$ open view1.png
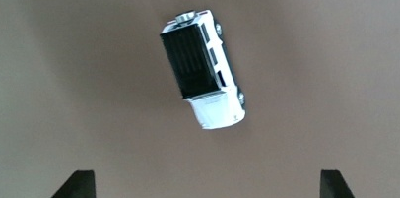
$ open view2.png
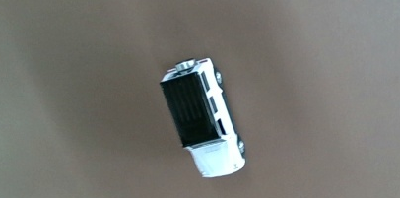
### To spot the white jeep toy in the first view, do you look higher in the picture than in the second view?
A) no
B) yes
B) yes

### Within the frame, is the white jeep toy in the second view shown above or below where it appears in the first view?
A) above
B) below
B) below

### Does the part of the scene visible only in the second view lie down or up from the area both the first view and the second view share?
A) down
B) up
B) up

